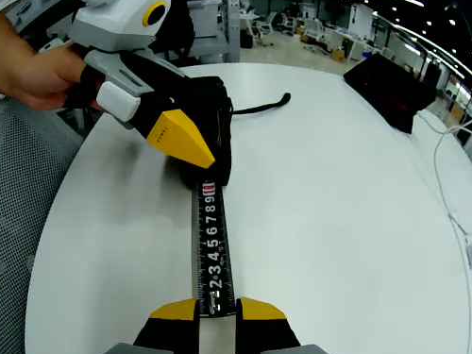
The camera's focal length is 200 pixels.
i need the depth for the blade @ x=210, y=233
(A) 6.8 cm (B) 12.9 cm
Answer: (B) 12.9 cm
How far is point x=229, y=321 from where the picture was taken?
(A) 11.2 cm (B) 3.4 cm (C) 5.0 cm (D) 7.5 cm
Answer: (A) 11.2 cm
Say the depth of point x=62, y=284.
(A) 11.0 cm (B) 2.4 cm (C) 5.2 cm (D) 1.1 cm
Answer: (A) 11.0 cm
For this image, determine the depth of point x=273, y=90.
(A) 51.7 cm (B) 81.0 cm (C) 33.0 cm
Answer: (C) 33.0 cm
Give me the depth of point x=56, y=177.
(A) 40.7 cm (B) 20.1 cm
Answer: (B) 20.1 cm
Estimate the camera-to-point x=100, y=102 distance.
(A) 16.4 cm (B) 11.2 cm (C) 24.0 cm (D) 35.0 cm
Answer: (B) 11.2 cm
